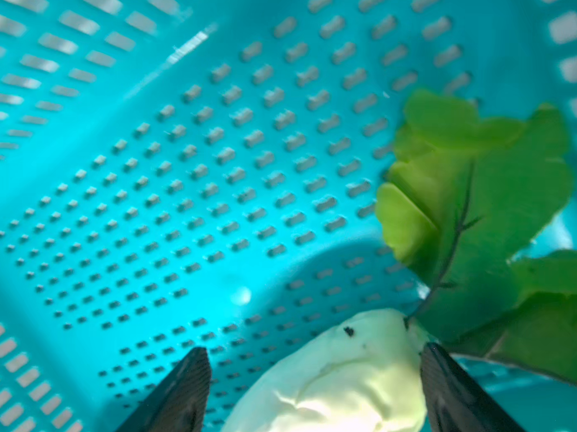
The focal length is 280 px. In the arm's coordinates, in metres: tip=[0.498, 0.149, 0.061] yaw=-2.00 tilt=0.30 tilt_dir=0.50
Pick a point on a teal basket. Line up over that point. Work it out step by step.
Teal basket: pixel (155, 93)
Spot straight below the gripper: (329, 286)
Gap right in the image ≈ -0.077 m
Gap up in the image ≈ 0.081 m
Image right, in the arm's axes = (cos(yaw), sin(yaw)) = (cos(-2.00), sin(-2.00)) = (-0.416, -0.909)
Image up, in the arm's axes = (-sin(yaw), cos(yaw)) = (0.909, -0.416)
Move = gap right × image right + gap up × image up = -0.077 × (-0.416, -0.909) + 0.081 × (0.909, -0.416) = (0.106, 0.036) m
New position = tip + move = (0.498, 0.149) + (0.106, 0.036) = (0.604, 0.185) m
Length of the move = √(0.106² + 0.036²) = 0.112 m
Lined up before the move (within 0.02 m)? 0.112 ≥ 0.02, so no
